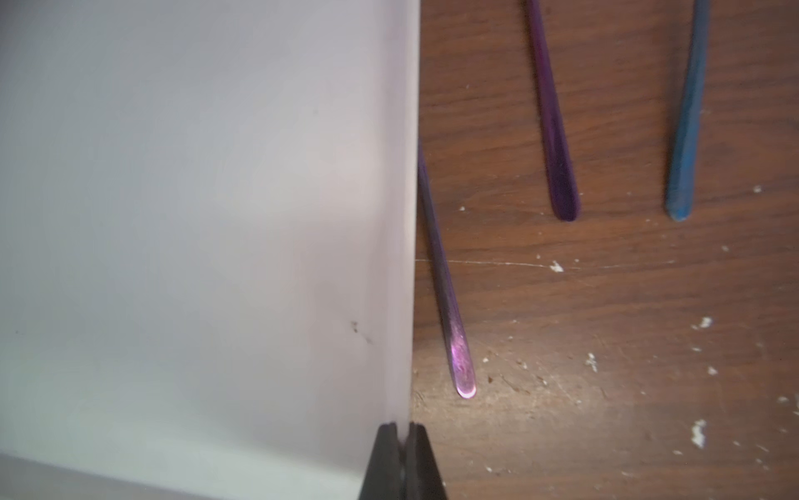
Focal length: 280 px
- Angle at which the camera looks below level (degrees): 88
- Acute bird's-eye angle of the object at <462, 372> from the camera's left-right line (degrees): 76
